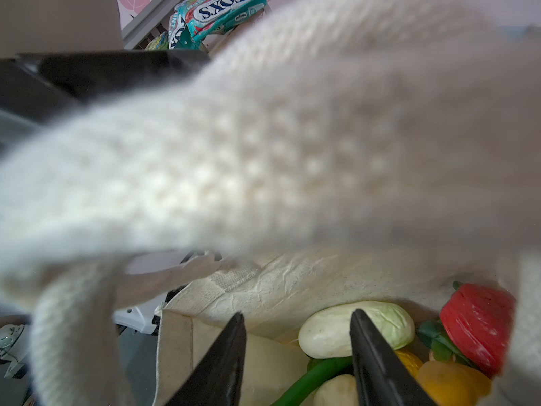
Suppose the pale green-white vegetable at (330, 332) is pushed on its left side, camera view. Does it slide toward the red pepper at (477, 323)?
Yes
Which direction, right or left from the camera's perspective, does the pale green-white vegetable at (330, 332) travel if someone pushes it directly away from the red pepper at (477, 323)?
Left
